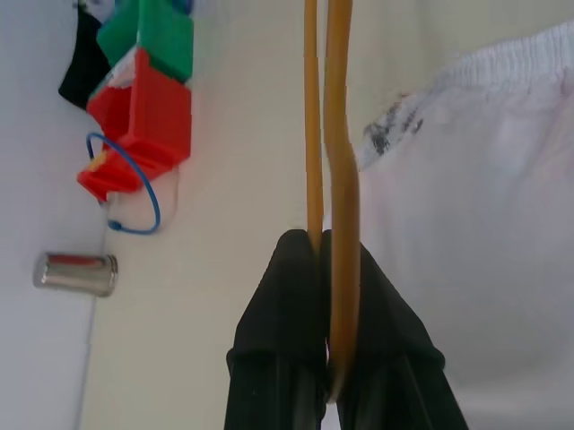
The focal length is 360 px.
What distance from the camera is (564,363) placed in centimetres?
15.4

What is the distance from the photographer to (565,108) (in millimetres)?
171

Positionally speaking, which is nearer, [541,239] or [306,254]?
[306,254]

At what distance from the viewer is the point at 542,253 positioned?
0.17m

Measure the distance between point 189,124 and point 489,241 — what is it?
36.1 cm

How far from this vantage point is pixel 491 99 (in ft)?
0.63

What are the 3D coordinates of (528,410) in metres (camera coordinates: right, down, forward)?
(0.110, 0.088, 0.158)

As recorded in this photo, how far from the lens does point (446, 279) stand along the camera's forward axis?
192 mm

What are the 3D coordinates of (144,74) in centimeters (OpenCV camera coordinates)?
(-16.0, -16.1, 39.5)

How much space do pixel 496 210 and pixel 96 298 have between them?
0.52 metres

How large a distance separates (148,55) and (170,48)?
0.04 metres

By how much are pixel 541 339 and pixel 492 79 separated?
0.14 metres

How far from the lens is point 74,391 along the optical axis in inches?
18.29

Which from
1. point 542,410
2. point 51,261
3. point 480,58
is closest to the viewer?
point 542,410

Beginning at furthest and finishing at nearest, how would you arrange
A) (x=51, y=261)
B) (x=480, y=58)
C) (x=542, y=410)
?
(x=51, y=261) → (x=480, y=58) → (x=542, y=410)

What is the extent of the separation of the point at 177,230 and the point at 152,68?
0.19 meters

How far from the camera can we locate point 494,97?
0.19 meters

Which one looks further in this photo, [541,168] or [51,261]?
[51,261]

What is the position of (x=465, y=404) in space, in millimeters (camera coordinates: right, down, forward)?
(89, 94, 173)

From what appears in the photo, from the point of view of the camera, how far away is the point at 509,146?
0.18 meters

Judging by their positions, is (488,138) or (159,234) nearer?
(488,138)

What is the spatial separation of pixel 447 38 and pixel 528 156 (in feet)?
0.34

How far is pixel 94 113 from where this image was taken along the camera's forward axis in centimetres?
48.0
